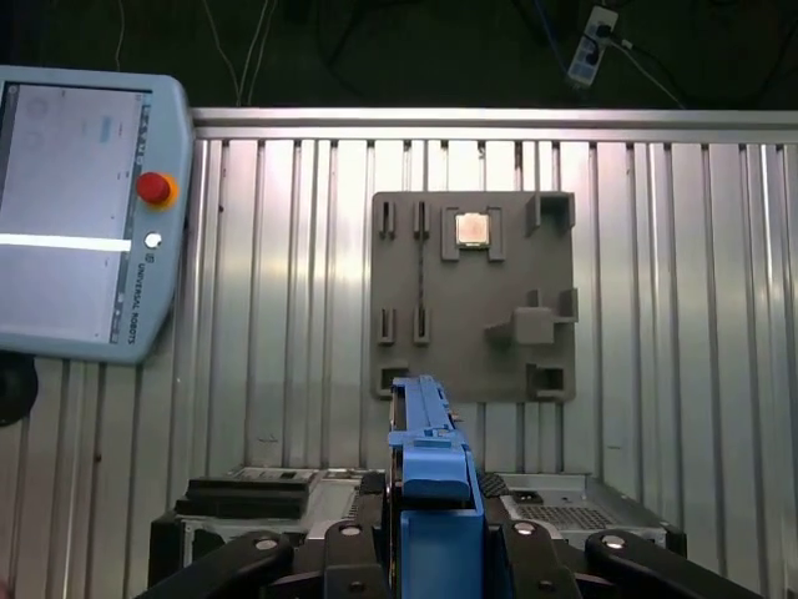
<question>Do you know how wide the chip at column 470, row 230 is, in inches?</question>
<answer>1.2 inches</answer>
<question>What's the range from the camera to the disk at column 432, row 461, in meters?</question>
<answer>0.130 meters</answer>
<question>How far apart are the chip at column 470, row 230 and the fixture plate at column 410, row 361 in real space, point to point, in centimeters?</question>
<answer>14.6 centimeters</answer>
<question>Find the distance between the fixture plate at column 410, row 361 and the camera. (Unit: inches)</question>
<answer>19.9 inches</answer>
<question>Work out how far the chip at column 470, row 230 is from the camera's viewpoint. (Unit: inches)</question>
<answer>19.8 inches</answer>
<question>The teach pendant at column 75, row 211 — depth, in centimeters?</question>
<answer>50.2 centimeters</answer>
